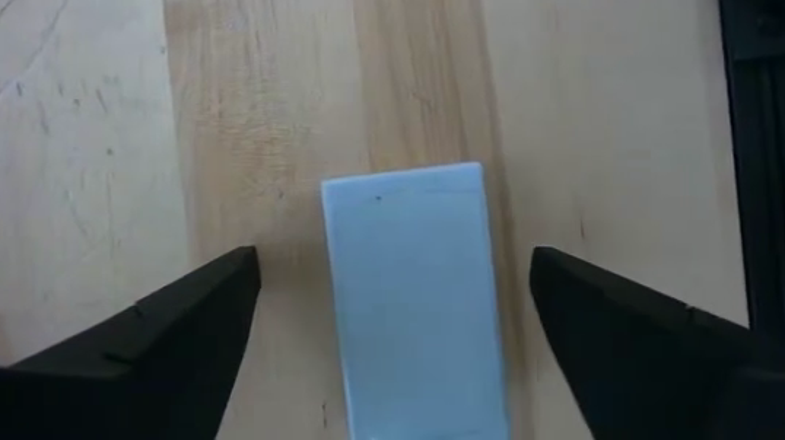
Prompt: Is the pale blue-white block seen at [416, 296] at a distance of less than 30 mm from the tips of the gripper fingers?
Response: yes

